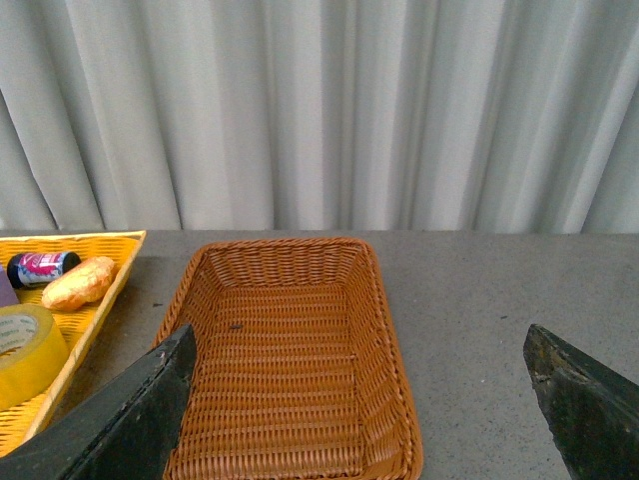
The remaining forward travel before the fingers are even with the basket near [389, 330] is 9.0 in.
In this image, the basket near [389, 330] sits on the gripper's right.
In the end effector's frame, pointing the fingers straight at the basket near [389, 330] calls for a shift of 2.4 in right and 8.1 in down.
